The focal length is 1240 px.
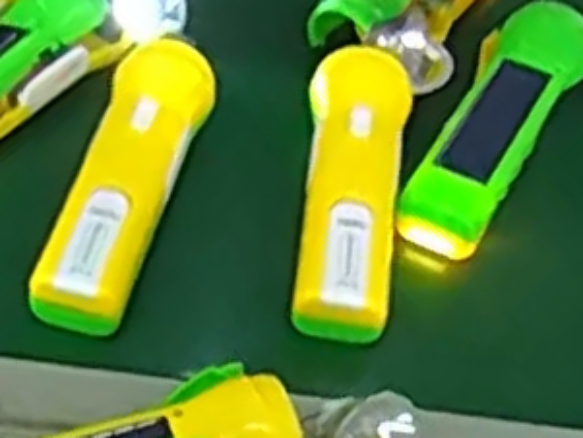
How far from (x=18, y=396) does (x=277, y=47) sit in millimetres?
301

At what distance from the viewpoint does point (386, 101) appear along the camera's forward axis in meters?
0.641

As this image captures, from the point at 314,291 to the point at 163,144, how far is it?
0.110 meters

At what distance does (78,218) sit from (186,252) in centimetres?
10.5

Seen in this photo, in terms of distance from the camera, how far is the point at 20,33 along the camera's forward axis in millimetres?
647

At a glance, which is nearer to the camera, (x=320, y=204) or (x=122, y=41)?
(x=320, y=204)

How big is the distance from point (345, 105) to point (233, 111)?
92 millimetres

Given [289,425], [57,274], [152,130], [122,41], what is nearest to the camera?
[289,425]

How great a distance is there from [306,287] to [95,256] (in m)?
0.096

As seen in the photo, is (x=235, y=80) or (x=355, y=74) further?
(x=235, y=80)

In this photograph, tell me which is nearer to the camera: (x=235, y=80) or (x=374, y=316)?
(x=374, y=316)

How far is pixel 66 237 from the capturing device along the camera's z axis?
0.550 m

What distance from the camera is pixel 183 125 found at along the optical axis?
616mm

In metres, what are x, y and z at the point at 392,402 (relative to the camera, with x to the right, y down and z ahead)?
(0.041, 0.075, 0.512)

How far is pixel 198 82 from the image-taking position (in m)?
0.637

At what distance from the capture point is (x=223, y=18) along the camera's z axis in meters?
0.737

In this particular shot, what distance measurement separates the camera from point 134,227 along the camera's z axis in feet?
1.866

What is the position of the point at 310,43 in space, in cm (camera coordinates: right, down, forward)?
(1.1, -10.3, 72.8)

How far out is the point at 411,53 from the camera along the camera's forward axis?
2.267 feet

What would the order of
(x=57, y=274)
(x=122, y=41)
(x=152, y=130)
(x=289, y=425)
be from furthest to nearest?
(x=122, y=41)
(x=152, y=130)
(x=57, y=274)
(x=289, y=425)

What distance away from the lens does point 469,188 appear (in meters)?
0.613

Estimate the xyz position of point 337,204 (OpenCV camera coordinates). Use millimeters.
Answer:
(22, -7, 592)

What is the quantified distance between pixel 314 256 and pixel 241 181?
0.410 feet
